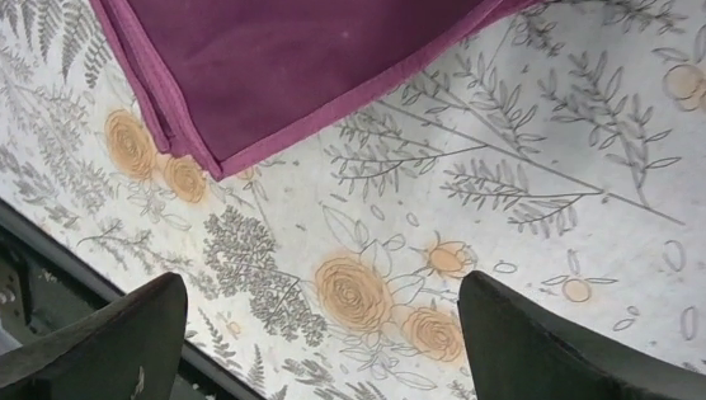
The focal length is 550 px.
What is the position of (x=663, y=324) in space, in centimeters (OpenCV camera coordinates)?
(10.3, 4.2, 18.6)

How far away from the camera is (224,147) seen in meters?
0.25

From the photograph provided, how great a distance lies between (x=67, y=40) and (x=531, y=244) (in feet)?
0.83

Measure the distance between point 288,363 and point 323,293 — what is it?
60mm

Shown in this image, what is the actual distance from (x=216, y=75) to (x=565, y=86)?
141 millimetres

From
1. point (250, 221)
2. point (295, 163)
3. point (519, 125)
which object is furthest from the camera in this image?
point (250, 221)

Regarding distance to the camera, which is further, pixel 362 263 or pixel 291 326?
pixel 291 326

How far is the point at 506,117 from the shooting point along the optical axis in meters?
0.19

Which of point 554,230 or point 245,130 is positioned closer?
point 554,230

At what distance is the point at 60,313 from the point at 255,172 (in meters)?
0.26

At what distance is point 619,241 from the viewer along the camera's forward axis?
18.3cm

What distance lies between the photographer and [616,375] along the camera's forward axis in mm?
77

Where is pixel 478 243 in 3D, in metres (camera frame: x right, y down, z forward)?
(0.047, 0.016, 0.210)

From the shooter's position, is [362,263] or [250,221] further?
[250,221]

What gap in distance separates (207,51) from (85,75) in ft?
0.32

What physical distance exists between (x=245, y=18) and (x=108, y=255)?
205 millimetres

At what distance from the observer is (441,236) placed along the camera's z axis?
0.22 m

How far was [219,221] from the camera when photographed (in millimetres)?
280

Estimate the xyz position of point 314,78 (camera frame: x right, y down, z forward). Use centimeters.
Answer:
(-1.5, -4.7, 21.4)

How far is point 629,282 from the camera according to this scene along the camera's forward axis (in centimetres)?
18.7

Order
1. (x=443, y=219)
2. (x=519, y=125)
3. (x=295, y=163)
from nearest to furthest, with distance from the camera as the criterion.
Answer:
(x=519, y=125), (x=443, y=219), (x=295, y=163)

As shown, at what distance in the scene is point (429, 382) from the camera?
0.817 ft

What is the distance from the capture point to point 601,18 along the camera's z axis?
162 millimetres
